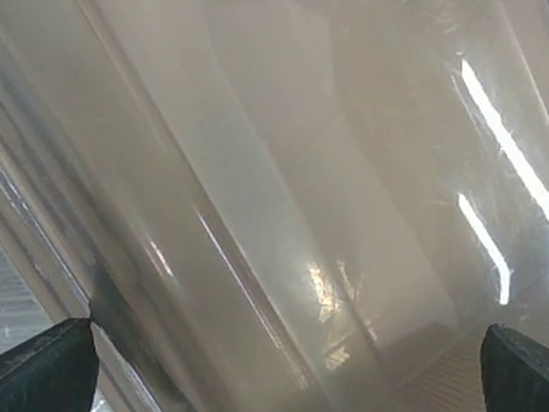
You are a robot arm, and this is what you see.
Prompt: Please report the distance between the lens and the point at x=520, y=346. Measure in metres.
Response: In this image, the depth of the point at x=520, y=346 is roughly 0.125 m.

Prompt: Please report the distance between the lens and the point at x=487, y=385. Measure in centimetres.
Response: The distance from the camera to the point at x=487, y=385 is 14.0 cm.

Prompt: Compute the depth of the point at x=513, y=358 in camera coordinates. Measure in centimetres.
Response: In camera coordinates, the point at x=513, y=358 has a depth of 12.3 cm.

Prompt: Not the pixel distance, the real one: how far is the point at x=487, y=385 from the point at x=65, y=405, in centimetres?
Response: The distance from the point at x=487, y=385 to the point at x=65, y=405 is 8.5 cm.

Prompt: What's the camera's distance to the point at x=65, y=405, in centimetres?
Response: The distance from the camera to the point at x=65, y=405 is 12.7 cm.

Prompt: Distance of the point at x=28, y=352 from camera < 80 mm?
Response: No

